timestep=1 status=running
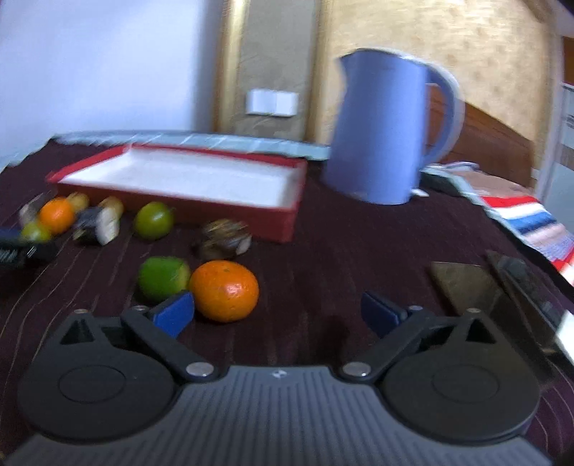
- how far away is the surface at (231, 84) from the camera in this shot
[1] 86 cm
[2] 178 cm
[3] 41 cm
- 1
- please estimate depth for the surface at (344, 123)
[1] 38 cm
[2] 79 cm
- 1
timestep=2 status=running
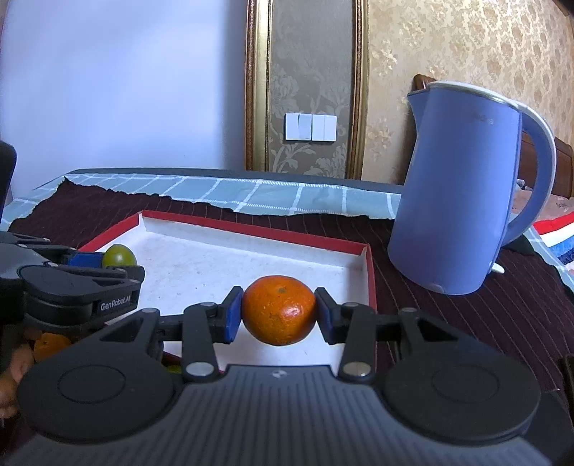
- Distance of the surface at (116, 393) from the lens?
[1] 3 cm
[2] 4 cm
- 2
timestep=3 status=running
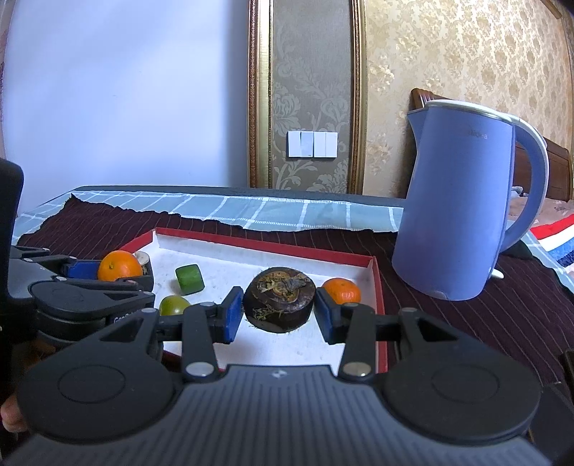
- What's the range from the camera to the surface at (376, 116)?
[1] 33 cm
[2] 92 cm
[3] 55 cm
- 2
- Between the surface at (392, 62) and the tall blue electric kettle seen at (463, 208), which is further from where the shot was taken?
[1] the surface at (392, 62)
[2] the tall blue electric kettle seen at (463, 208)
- 1
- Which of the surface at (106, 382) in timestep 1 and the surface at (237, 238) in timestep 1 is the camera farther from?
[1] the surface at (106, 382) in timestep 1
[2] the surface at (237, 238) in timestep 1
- 2
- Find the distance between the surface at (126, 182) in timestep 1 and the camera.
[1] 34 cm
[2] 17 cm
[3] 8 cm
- 1
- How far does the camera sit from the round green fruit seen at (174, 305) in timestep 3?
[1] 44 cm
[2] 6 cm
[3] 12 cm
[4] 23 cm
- 4
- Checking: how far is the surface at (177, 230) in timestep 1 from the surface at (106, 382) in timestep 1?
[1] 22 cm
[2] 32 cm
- 1
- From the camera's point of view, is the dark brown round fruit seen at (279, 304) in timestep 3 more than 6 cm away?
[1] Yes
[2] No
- 1
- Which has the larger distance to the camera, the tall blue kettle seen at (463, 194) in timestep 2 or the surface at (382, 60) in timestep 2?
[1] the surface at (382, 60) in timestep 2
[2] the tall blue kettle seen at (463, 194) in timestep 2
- 1
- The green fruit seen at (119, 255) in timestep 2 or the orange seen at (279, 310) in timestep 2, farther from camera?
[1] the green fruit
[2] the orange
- 1
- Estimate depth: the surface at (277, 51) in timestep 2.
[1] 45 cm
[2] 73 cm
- 2
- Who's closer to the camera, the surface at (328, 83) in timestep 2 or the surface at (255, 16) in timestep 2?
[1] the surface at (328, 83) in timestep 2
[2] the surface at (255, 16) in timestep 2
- 2
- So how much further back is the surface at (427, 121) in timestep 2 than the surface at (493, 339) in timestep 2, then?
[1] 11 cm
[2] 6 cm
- 2
